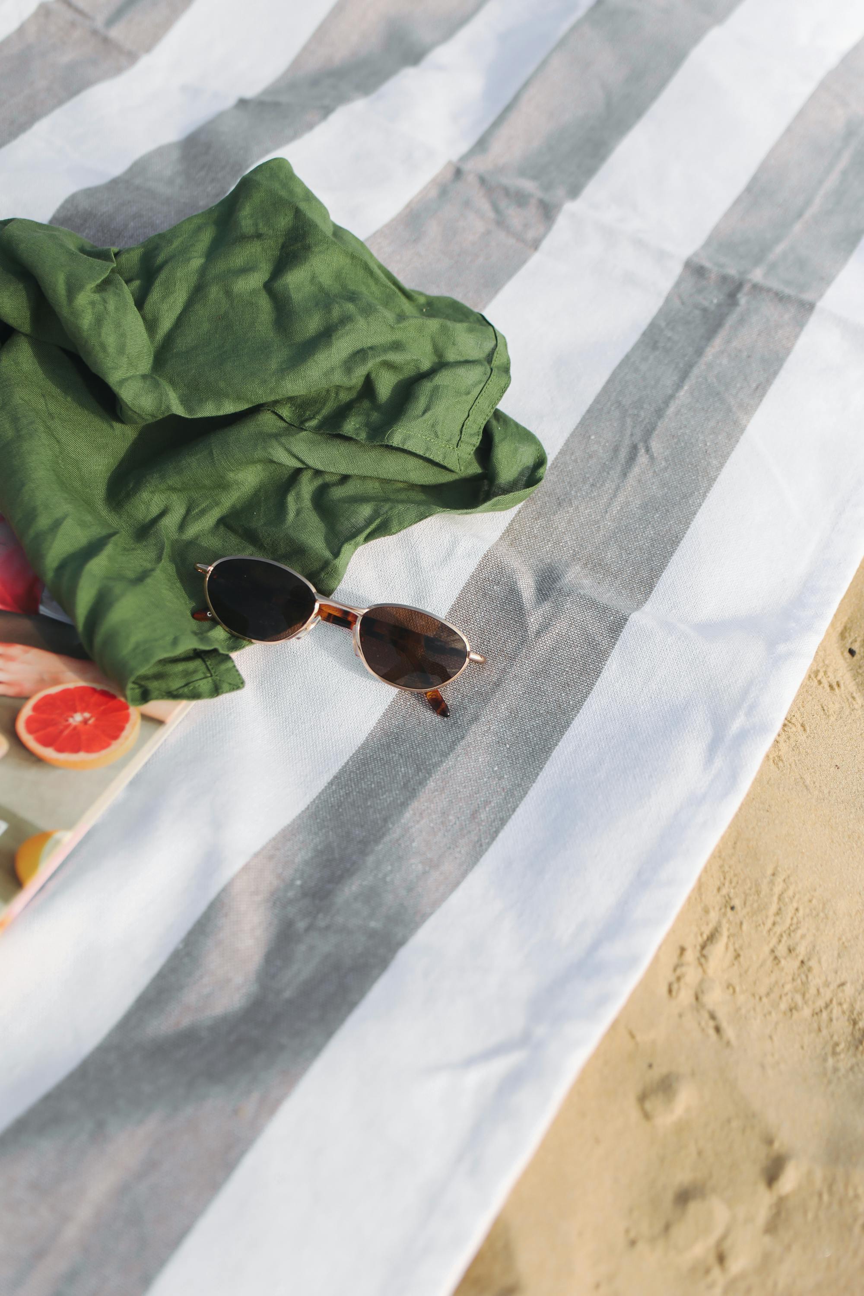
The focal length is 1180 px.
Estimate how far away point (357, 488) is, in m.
0.57
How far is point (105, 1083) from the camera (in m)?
0.45
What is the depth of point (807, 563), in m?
0.61
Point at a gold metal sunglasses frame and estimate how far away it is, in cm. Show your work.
Position in the image: (347, 624)
Edges: (197, 569), (461, 673)
Size in the image = sqrt((461 - 197)^2 + (673 - 569)^2) = 284 px
Real size: about 13.1 cm
Distance from the camera = focal length * real size / size in the image = 1180 * 13.1 / 284 = 54.4 cm
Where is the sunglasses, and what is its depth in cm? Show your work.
Position in the image: (373, 627)
Edges: (197, 570), (482, 661)
Size in the image = sqrt((482 - 197)^2 + (661 - 570)^2) = 299 px
Real size: about 13.8 cm
Distance from the camera = focal length * real size / size in the image = 1180 * 13.8 / 299 = 54.5 cm
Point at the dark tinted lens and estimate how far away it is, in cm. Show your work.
Position in the image: (259, 599)
Edges: (208, 581), (310, 616)
Size in the image = sqrt((310 - 208)^2 + (616 - 581)^2) = 108 px
Real size: about 4.9 cm
Distance from the camera = focal length * real size / size in the image = 1180 * 4.9 / 108 = 53.5 cm
